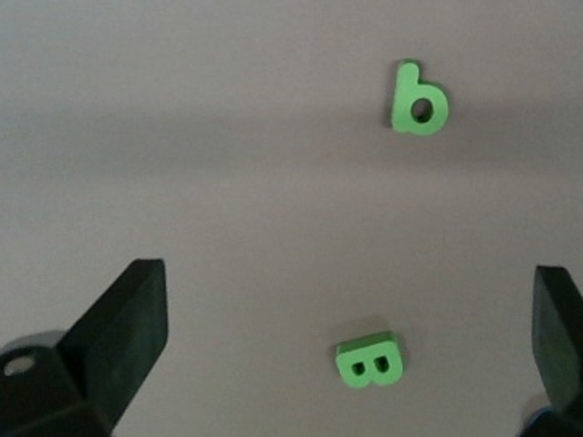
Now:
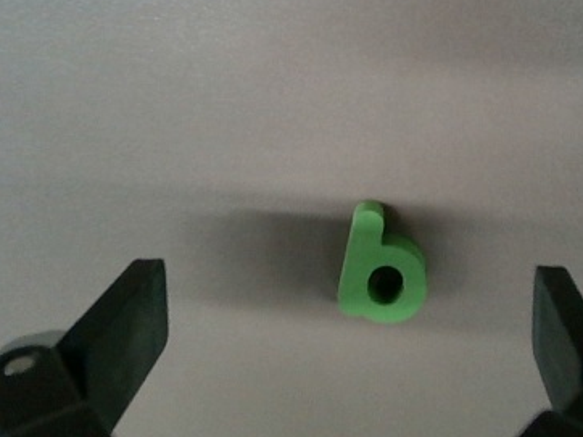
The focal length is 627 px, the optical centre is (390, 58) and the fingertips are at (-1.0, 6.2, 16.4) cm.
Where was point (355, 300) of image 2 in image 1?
[403, 122]
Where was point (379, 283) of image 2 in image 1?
[418, 109]
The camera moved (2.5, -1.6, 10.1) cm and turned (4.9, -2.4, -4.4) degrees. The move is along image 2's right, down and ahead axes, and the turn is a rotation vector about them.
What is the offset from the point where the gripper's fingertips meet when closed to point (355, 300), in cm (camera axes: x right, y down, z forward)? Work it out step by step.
Match in image 1: (403, 122)
Lens distortion: small
Corrected for the turn = (403, 122) rotated by (-4.9, 2.4, 4.4) degrees = (423, 179)
Shift in y = 179 - 300 = -121 px
Pixels from centre = 179 - 58 = 121 px
Depth = (focal length * move down - pixels from centre * move ahead) / shift = (627 * (-1.6) - 121 * 10.1) / (-121) = (-1003.2 - 1222.1) / (-121) = -2225.3 / (-121) = 18.4 cm
Right of the camera = (x - centre x) * depth / focal length = (355 - 390) * 18.4 / 627 = -1.0 cm
Down from the camera = (y - centre y) * depth / focal length = (300 - 58) * 18.4 / 627 = 7.1 cm
Offset = (right, down, depth) - fingertips = (-1.0, 7.1, 18.4) - (-1.0, 6.2, 16.4) = (0.0, 0.9, 2.0) cm
Between the fingers? no
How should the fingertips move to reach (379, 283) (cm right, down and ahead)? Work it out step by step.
Match in image 1: (418, 109)
Lens distortion: small
Corrected for the turn = (418, 109) rotated by (-4.9, 2.4, 4.4) degrees = (439, 167)
Shift in y = 167 - 283 = -116 px
Pixels from centre = 167 - 58 = 109 px
Depth = (focal length * move down - pixels from centre * move ahead) / shift = (627 * (-1.6) - 109 * 10.1) / (-116) = (-1003.2 - 1100.9) / (-116) = -2104.1 / (-116) = 18.1 cm
Right of the camera = (x - centre x) * depth / focal length = (379 - 390) * 18.1 / 627 = -0.3 cm
Down from the camera = (y - centre y) * depth / focal length = (283 - 58) * 18.1 / 627 = 6.5 cm
Offset = (right, down, depth) - fingertips = (-0.3, 6.5, 18.1) - (-1.0, 6.2, 16.4) = (0.7, 0.3, 1.7) cm
Between the fingers? no
